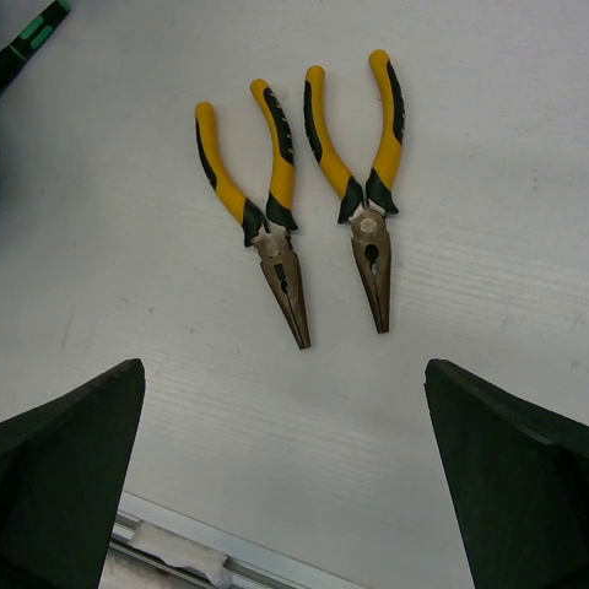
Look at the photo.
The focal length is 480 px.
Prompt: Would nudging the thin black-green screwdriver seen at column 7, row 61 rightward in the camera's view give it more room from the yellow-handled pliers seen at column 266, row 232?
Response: No.

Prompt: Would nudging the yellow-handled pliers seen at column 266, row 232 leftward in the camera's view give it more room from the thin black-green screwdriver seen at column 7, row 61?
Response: No.

